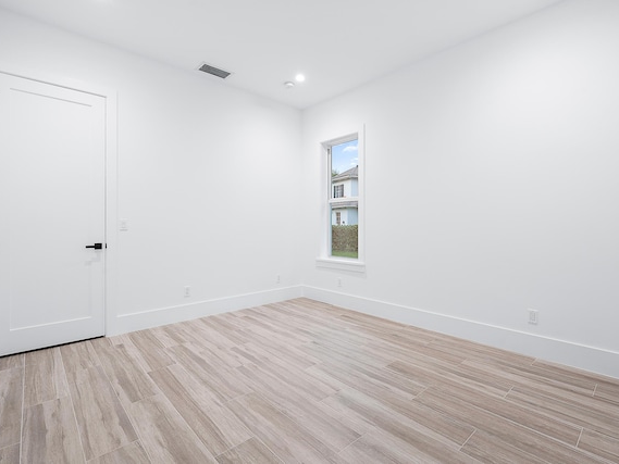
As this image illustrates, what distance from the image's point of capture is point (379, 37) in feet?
10.0

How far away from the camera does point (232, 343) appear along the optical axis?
299 centimetres

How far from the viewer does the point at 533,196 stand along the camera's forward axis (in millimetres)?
2671

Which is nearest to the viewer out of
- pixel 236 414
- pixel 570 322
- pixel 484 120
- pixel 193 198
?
pixel 236 414

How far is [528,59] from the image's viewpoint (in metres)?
2.68

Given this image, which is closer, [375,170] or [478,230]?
[478,230]

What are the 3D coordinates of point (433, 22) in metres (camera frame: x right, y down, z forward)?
(1.11, -1.88, 2.82)

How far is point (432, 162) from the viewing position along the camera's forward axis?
11.1ft

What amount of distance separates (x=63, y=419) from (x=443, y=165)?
3614 millimetres

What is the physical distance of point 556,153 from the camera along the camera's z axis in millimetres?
2544

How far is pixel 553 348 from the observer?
99.8 inches

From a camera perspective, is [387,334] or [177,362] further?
[387,334]

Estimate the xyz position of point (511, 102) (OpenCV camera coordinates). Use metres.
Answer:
(1.80, -1.15, 2.79)

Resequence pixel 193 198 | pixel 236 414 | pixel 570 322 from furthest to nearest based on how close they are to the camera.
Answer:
pixel 193 198, pixel 570 322, pixel 236 414

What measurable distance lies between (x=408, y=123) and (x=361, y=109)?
2.49 ft

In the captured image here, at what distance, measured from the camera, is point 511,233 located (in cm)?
279

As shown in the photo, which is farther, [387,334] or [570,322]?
[387,334]

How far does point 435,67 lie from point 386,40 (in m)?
0.64

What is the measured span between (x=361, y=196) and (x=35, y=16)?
3607mm

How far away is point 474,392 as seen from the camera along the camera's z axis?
2.08m

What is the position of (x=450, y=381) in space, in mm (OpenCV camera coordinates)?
(1004, 1064, 2230)

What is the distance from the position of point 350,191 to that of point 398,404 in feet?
10.2

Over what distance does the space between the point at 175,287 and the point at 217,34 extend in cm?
270
